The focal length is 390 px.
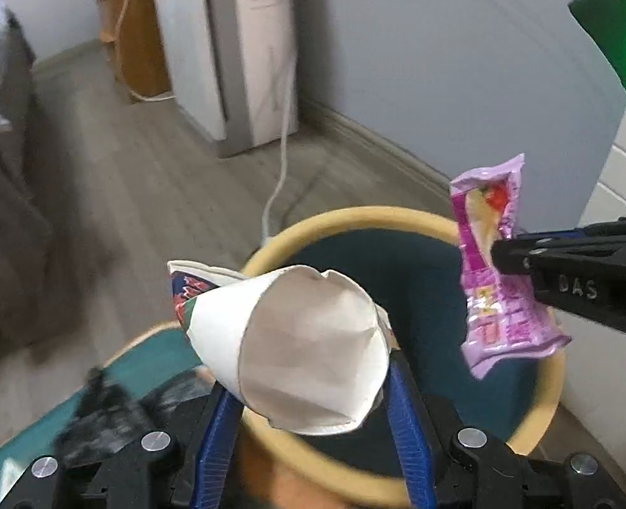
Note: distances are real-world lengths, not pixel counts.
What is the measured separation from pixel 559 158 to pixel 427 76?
288 mm

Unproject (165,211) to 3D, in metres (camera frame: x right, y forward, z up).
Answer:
(-0.322, 0.803, 0.095)

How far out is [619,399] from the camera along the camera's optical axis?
356mm

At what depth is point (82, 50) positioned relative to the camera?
227.1cm

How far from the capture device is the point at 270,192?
0.831 meters

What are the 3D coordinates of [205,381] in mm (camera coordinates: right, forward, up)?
(-70, 238, -82)

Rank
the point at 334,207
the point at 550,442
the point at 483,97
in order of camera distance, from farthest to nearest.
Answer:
the point at 334,207
the point at 483,97
the point at 550,442

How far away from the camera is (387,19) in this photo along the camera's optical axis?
0.646 meters

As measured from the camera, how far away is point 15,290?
0.545 metres

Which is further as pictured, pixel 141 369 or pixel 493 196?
pixel 141 369

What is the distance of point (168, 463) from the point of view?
0.226 ft

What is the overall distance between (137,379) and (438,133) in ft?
2.149

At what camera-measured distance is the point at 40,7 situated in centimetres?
184.9

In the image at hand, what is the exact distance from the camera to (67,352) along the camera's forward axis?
21.89 inches

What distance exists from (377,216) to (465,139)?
0.400 metres

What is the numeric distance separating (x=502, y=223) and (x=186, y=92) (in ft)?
3.337

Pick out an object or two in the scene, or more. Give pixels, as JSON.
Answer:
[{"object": "crumpled paper cup", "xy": [298, 352]}, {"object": "wrapper", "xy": [485, 266]}]

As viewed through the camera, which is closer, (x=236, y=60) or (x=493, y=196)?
(x=493, y=196)
